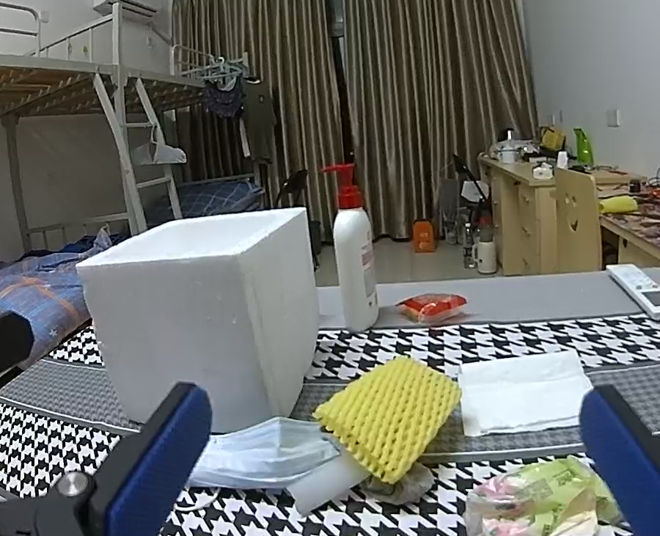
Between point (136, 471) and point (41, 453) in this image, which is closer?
point (136, 471)

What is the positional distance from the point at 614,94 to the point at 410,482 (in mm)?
2329

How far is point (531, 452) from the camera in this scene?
28.9 centimetres

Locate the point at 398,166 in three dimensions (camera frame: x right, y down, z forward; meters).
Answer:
(0.589, -0.886, 3.836)

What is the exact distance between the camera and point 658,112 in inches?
55.92

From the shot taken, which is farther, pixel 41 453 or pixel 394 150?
pixel 394 150

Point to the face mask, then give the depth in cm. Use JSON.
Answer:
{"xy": [266, 452], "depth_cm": 28.8}

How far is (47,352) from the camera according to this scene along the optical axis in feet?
4.309

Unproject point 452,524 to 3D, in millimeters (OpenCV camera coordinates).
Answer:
(71, 161, 241)

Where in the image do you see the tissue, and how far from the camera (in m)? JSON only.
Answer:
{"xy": [523, 390], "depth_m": 0.358}

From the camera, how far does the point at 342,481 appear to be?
0.909 ft

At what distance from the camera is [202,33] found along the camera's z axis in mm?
3843

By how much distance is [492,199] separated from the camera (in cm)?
301.2

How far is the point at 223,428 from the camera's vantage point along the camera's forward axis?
36.4 cm

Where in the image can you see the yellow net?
(391,416)

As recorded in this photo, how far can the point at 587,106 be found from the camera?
7.385 ft

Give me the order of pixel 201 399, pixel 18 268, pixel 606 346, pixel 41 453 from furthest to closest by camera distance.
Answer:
pixel 18 268, pixel 606 346, pixel 41 453, pixel 201 399

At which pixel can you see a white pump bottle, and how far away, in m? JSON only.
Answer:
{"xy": [356, 265], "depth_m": 0.519}

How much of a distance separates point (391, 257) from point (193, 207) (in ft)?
5.372

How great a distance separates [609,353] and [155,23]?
4555mm

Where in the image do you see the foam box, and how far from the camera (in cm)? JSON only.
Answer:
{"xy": [207, 317], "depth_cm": 33.1}

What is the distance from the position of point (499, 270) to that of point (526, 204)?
0.953 m
